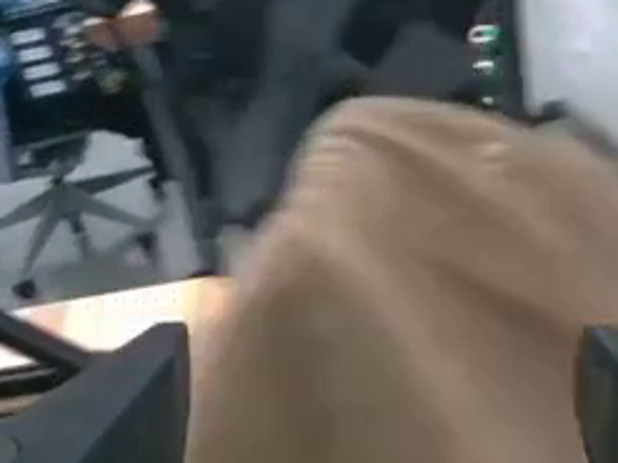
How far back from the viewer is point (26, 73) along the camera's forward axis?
197.8 cm

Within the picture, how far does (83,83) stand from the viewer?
1937 mm

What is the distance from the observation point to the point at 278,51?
199 millimetres

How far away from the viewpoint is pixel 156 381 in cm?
8.9

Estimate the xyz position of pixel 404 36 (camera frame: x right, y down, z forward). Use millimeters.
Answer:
(24, -50, 210)

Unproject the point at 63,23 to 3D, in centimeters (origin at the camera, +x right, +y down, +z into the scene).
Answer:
(-57.8, -48.8, 191.2)

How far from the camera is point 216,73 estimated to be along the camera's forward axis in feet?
0.69

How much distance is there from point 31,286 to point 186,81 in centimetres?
219.1

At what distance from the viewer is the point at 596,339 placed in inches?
3.99

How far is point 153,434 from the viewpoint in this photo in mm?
90

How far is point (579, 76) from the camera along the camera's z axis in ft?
9.65

